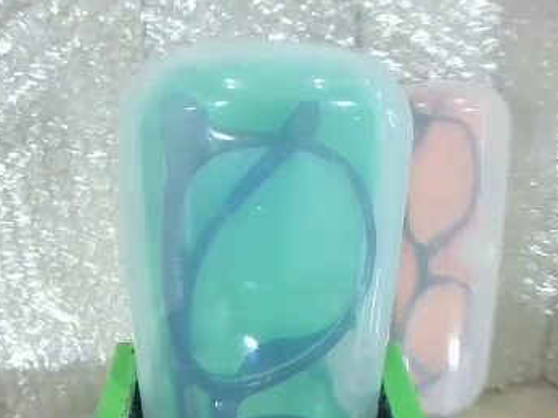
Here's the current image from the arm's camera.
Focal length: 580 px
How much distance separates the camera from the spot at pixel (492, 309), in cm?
About 27.2 cm.

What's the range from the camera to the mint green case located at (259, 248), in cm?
About 11.2 cm.

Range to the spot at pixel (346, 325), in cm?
About 11.7 cm.

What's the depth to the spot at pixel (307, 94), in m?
About 0.107 m.

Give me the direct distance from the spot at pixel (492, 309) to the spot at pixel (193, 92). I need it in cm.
About 21.8 cm.

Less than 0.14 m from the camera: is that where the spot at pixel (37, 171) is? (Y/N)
N.

